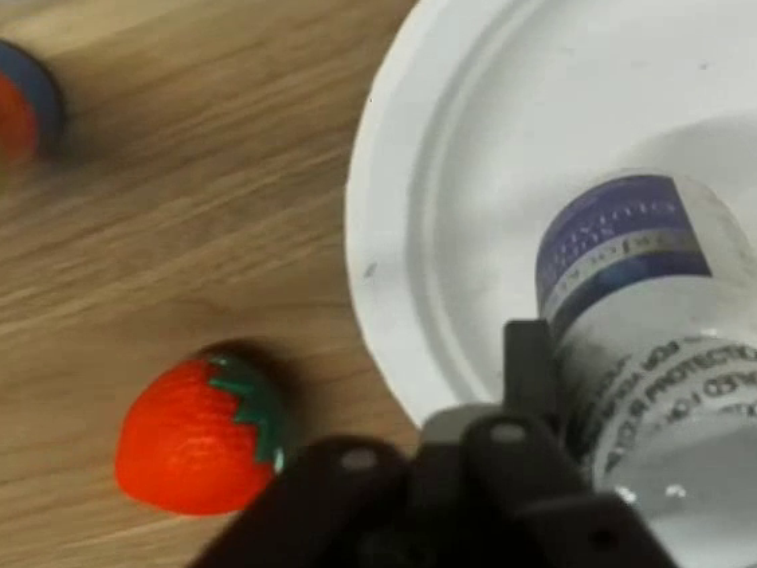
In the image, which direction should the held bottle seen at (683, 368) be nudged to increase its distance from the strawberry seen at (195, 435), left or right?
right
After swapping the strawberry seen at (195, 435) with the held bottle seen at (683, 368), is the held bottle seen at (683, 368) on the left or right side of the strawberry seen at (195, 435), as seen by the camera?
left
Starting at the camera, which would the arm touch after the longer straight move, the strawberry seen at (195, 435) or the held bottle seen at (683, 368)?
the strawberry
